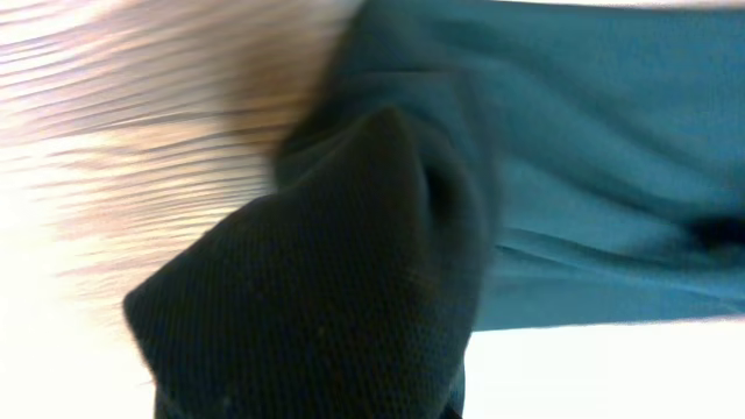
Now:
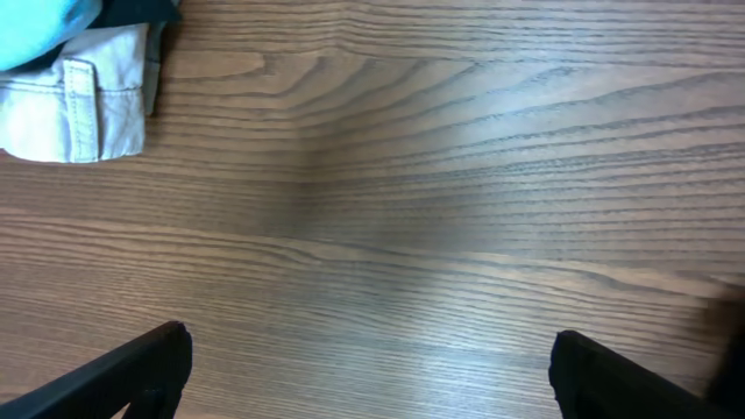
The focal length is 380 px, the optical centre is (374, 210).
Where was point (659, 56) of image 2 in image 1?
out of view
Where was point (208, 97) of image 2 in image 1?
out of view
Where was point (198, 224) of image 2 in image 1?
out of view
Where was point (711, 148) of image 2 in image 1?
out of view
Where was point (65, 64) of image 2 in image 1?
out of view
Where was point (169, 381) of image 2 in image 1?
on the gripper
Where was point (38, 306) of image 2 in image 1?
out of view
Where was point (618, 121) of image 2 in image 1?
out of view
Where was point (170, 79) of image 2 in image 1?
out of view
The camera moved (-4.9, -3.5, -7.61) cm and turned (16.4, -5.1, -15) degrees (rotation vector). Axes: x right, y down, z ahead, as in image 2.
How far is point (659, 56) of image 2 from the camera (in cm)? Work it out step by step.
In image 1: out of view, so can't triangulate
Estimated depth: about 21.1 cm
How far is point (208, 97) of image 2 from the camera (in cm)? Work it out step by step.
In image 1: out of view, so can't triangulate
Estimated depth: about 25.0 cm
